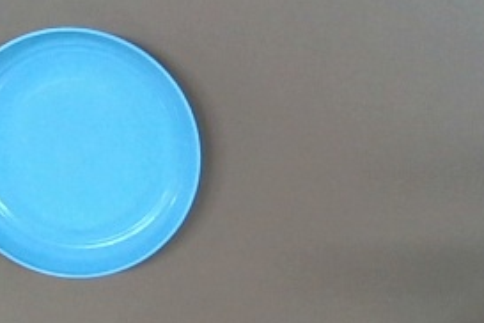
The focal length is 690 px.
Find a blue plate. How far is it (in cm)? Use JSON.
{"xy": [73, 151], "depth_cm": 55.1}
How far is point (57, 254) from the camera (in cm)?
56.7
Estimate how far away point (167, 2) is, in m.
0.525
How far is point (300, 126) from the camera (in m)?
0.543
